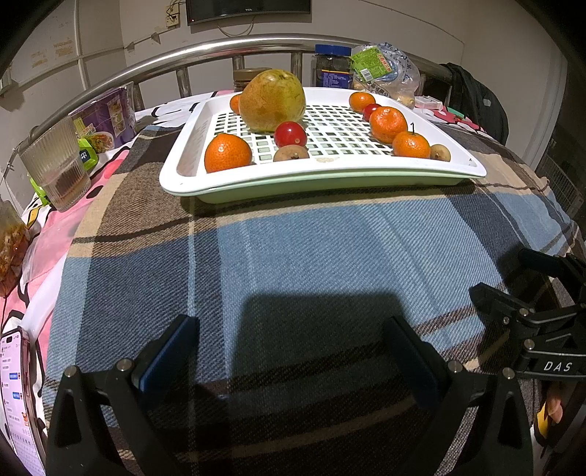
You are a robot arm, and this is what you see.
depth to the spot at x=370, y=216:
6.2 in
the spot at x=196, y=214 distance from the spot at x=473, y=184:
12.1 in
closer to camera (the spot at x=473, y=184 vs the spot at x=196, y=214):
the spot at x=196, y=214
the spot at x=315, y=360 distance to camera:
3.9 in
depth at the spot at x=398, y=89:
12.6 in
